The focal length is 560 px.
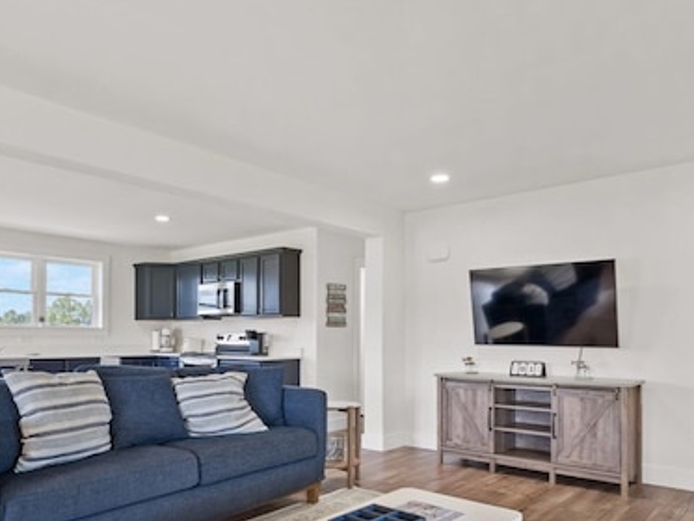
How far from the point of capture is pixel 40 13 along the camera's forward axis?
2287 mm

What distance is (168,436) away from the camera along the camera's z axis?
3.05m

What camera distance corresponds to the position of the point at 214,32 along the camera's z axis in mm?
2450

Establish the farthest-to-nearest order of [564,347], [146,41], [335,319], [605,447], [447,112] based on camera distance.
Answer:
[335,319] → [564,347] → [605,447] → [447,112] → [146,41]

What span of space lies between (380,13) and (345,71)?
50 cm

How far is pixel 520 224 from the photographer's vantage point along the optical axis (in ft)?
16.5

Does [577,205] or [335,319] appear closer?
[577,205]

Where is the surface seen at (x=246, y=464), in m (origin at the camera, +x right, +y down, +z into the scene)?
(-0.57, 1.15, 3.00)

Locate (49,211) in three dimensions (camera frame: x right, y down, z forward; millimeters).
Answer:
(-3006, -474, 5662)

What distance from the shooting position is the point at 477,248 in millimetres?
5266

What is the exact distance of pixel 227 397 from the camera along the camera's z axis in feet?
11.1

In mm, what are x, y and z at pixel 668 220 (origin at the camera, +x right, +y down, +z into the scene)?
(2383, -273, 4280)

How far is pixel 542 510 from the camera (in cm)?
340

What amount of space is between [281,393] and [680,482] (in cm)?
297

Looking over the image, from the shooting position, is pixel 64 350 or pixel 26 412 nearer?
pixel 26 412

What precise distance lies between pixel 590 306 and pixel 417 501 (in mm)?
2602

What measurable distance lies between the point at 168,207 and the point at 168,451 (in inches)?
126

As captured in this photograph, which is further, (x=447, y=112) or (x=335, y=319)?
(x=335, y=319)

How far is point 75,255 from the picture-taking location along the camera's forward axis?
727 centimetres

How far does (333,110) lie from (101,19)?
1.30 m

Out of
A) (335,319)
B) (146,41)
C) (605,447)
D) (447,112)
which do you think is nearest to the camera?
(146,41)

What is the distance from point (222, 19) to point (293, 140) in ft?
4.57

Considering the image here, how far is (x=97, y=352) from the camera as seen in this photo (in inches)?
276
